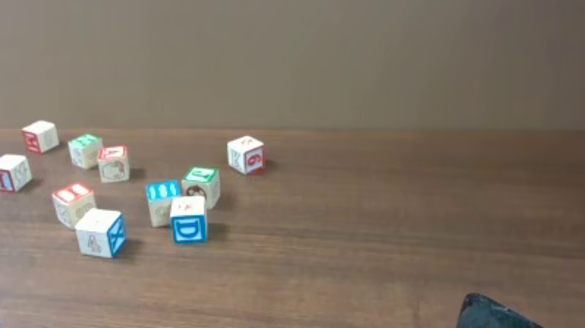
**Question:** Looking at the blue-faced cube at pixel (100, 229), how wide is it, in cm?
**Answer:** 4.0 centimeters

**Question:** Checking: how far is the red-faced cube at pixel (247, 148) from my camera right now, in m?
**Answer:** I'd estimate 0.512 meters.

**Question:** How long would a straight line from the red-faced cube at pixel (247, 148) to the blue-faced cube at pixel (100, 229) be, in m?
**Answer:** Somewhere around 0.184 meters.

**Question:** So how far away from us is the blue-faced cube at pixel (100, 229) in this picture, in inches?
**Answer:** The camera is 15.6 inches from the blue-faced cube at pixel (100, 229).

